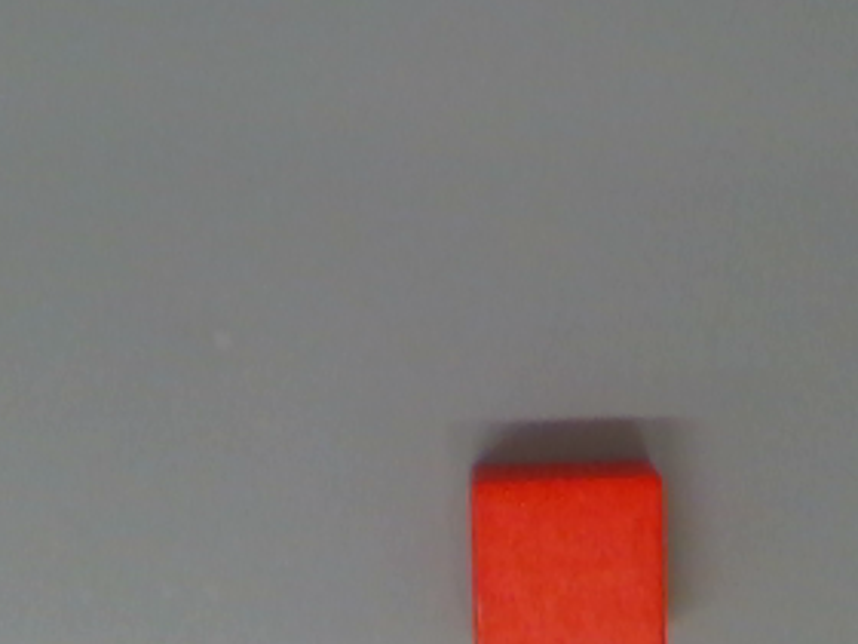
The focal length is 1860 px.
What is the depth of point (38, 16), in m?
0.44
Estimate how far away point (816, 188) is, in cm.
45.1
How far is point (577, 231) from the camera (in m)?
0.45
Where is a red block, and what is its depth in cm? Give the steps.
Location: (565, 535)
Endpoints: (473, 565), (663, 565)
Apparent size = 663 − 473 = 190 px
True size ≈ 4.4 cm
Depth = focal length × true size / apparent size = 1860 × 4.4 / 190 = 43.1 cm
